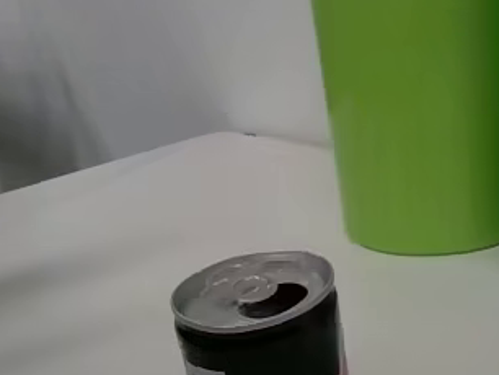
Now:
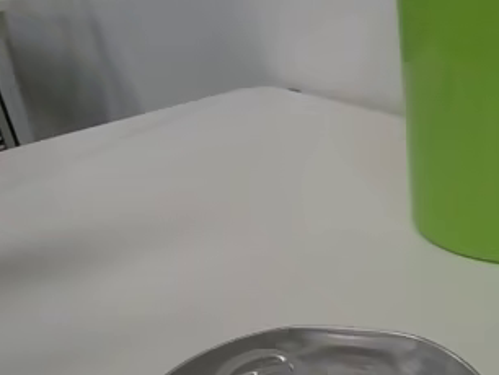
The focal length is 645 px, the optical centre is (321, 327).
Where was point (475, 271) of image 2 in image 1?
[388, 262]
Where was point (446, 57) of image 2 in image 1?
[354, 106]
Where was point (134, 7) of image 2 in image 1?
[103, 66]
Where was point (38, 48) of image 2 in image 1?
[9, 103]
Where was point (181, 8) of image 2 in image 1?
[147, 67]
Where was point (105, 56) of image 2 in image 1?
[75, 109]
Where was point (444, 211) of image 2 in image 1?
[363, 219]
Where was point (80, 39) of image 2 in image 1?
[51, 95]
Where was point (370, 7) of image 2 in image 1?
[309, 64]
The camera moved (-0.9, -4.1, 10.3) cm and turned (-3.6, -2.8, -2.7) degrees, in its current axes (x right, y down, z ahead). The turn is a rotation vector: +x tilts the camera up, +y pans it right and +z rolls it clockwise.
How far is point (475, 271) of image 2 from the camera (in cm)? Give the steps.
In image 1: (388, 262)
Lens distortion: small
Corrected for the turn = (388, 262) rotated by (3.6, 2.8, 2.7) degrees = (425, 224)
Disparity in x = 425 − 475 = -50 px
Pixels from centre = 425 − 321 = 104 px
Depth = (focal length × move right − pixels from centre × move ahead) ÷ disparity = (645 × (-0.9) − 104 × 10.3) ÷ (-50) = (-580.5 − 1071.2) ÷ (-50) = -1651.7 ÷ (-50) = 33.0 cm
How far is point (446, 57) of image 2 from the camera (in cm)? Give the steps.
In image 1: (354, 106)
Lens distortion: small
Corrected for the turn = (354, 106) rotated by (3.6, 2.8, 2.7) degrees = (399, 61)
Disparity in x = 399 − 446 = -47 px
Pixels from centre = 399 − 321 = 78 px
Depth = (focal length × move right − pixels from centre × move ahead) ÷ disparity = (645 × (-0.9) − 78 × 10.3) ÷ (-47) = (-580.5 − 803.4) ÷ (-47) = -1383.9 ÷ (-47) = 29.4 cm
